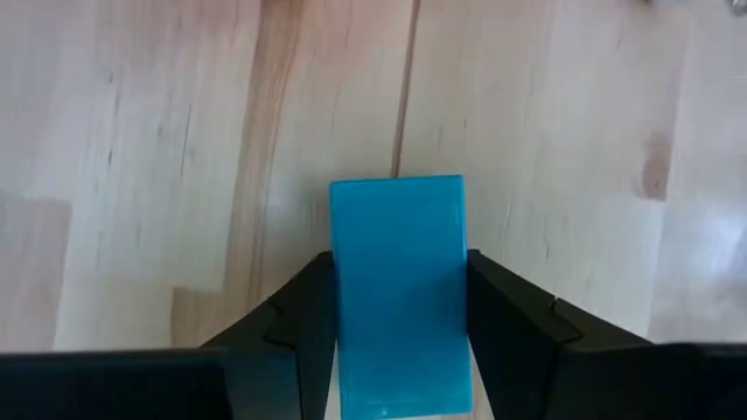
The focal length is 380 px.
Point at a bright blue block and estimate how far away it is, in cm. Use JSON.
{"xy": [398, 216], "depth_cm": 9.1}
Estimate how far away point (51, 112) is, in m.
0.103
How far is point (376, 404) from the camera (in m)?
0.092
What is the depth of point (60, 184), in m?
0.103
